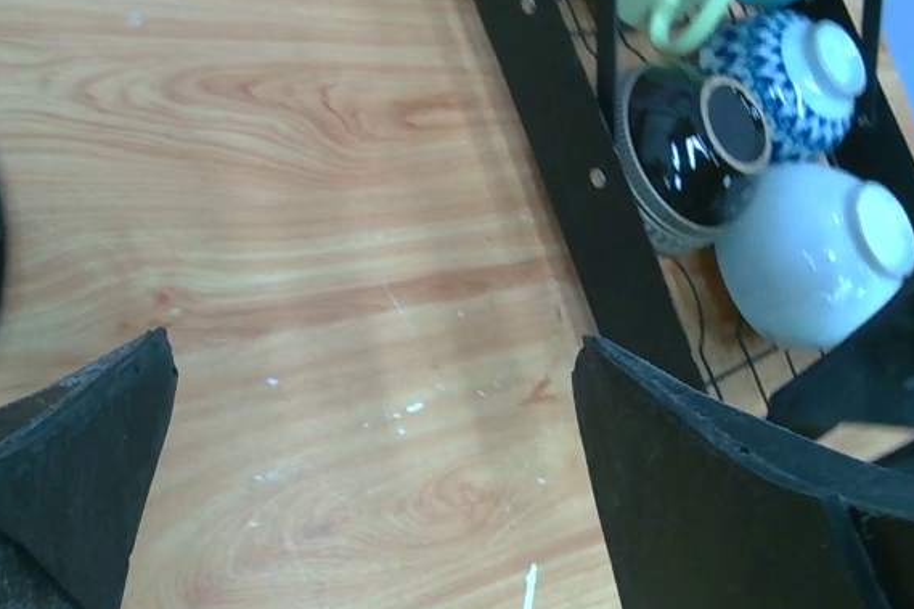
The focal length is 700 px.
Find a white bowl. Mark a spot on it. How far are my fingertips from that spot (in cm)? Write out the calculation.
Where the fingertips would meet: at (373, 349), depth ≈ 14.9 cm
White bowl: at (815, 249), depth ≈ 37.8 cm
Ahead = object depth - fingertip depth = 37.8 - 14.9 = 22.9 cm
Right of the fingertips ≈ 24.0 cm
Down from the fingertips ≈ -2.7 cm
Straight-line distance = √(ahead² + right² + down²) = √(22.9² + 24.0² + (-2.7)²) = 33.3 cm
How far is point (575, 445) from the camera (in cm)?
36.4
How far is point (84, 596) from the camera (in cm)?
10.4
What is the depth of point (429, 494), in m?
0.32
